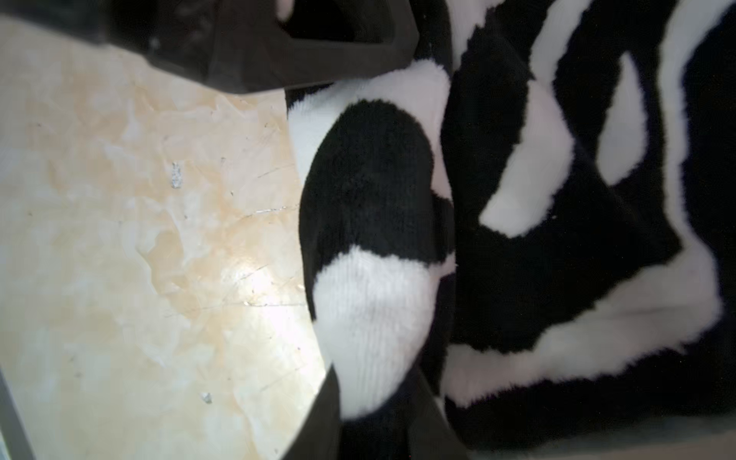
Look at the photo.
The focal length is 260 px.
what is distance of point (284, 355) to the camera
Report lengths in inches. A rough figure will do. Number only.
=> 6
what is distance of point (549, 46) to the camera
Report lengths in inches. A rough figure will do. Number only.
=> 6
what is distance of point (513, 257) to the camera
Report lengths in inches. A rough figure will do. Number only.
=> 5
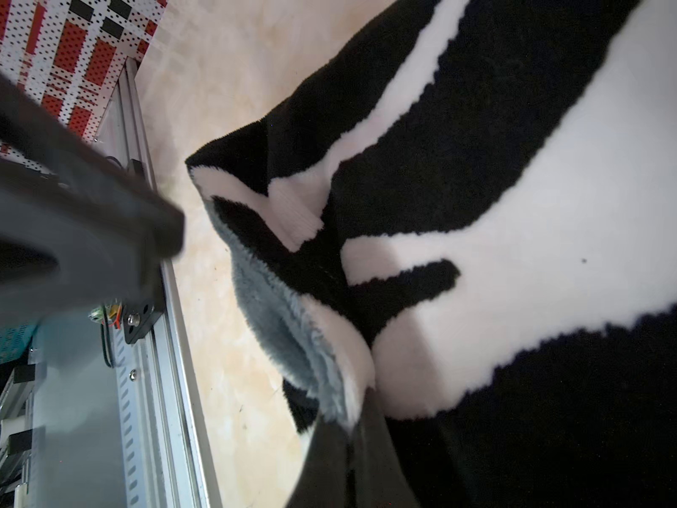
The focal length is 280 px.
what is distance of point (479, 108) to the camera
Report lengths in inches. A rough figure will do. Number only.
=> 4
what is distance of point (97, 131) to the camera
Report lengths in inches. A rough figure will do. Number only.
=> 22
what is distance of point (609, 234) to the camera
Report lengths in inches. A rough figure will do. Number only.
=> 3
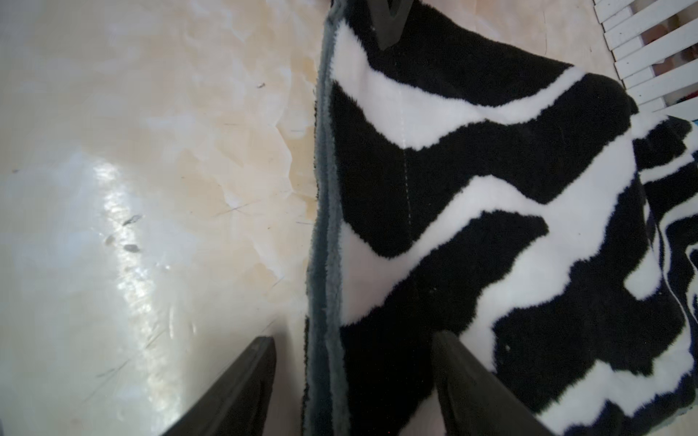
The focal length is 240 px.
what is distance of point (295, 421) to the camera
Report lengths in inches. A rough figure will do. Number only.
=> 4
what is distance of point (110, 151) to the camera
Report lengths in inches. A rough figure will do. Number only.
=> 4
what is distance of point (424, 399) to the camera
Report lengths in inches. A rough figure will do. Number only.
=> 5
